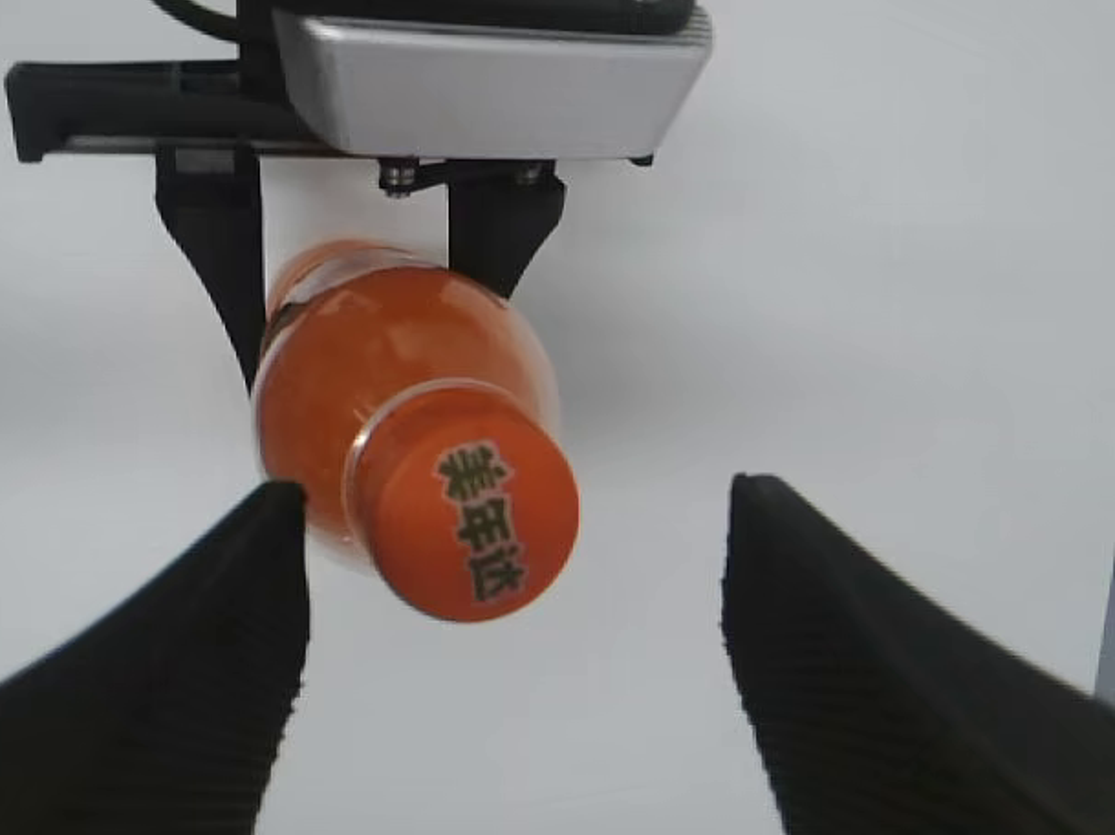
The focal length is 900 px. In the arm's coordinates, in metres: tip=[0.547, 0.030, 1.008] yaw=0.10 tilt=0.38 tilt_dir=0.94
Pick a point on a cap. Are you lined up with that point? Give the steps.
Cap: at (478, 526)
Spot straight below the gripper: (524, 550)
Gap right in the image ≈ -0.007 m
Gap up in the image ≈ 0.005 m
Image right, in the arm's axes = (cos(yaw), sin(yaw)) = (cos(0.10), sin(0.10)) = (0.995, 0.100)
Image up, in the arm's axes = (-sin(yaw), cos(yaw)) = (-0.100, 0.995)
Move = gap right · image right + gap up · image up = -0.007 · (0.995, 0.100) + 0.005 · (-0.100, 0.995) = (-0.007, 0.004) m
Goal = tip + move = (0.547, 0.030) + (-0.007, 0.004) = (0.540, 0.034) m
Distance to move = √((-0.007)² + 0.004²) = 0.008 m
Lined up (within 0.02 m)? 0.008 < 0.02, so yes
